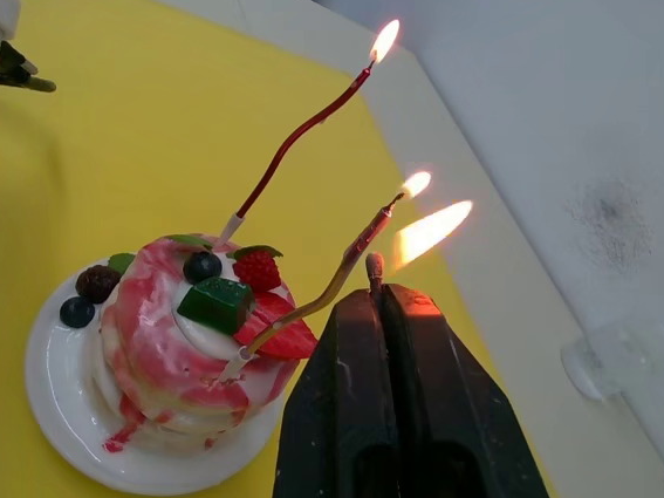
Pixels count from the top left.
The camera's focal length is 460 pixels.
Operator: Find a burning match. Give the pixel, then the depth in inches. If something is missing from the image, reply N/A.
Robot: <375, 264>, 4.5 in
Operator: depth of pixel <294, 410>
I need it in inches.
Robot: 2.6 in.
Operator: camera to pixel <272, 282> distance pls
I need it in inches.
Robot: 7.5 in.
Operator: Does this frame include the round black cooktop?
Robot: Nope.
